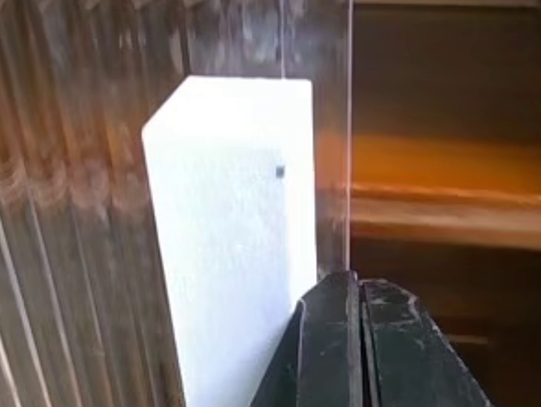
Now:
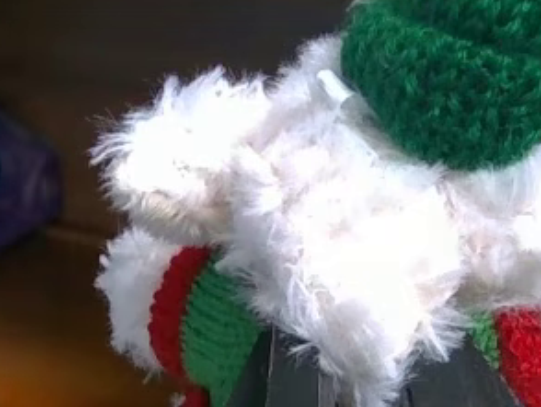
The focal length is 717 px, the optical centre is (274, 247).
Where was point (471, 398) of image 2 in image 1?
on the gripper
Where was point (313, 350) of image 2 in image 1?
moved
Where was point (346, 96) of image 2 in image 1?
out of view
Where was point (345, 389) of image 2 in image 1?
moved
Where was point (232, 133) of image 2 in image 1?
out of view
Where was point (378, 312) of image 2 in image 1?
moved
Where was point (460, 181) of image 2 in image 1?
out of view
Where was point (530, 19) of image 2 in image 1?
moved
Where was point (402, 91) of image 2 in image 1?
moved
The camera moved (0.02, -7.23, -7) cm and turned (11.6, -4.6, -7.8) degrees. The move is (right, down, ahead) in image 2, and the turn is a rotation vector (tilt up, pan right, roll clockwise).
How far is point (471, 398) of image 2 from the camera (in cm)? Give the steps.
In image 1: it moves with the camera, so can't triangulate
Depth ≈ 7.9 cm
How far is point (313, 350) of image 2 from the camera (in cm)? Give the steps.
In image 1: it moved, so can't triangulate
Depth ≈ 8.6 cm
